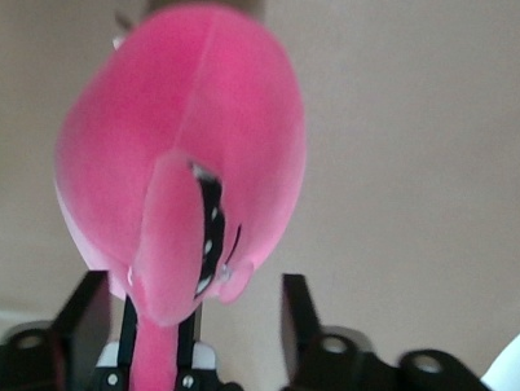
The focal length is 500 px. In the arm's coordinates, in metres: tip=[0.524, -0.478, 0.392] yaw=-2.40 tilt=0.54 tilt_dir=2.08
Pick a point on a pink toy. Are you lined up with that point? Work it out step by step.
Pink toy: pixel (180, 149)
Going straight down, the gripper lands at: (239, 102)
Offset right in the image ≈ -0.026 m
Offset up in the image ≈ -0.006 m
Image right, in the arm's axes = (cos(yaw), sin(yaw)) = (cos(-2.40), sin(-2.40)) = (-0.737, -0.675)
Image up, in the arm's axes = (-sin(yaw), cos(yaw)) = (0.675, -0.737)
Move = offset right × image right + offset up × image up = -0.026 × (-0.737, -0.675) + (-0.006) × (0.675, -0.737) = (0.015, 0.022) m
New position = tip + move = (0.524, -0.478) + (0.015, 0.022) = (0.539, -0.456) m
Distance to move = √(0.015² + 0.022²) = 0.027 m
Lined up (within 0.02 m)? 0.027 ≥ 0.02, so no
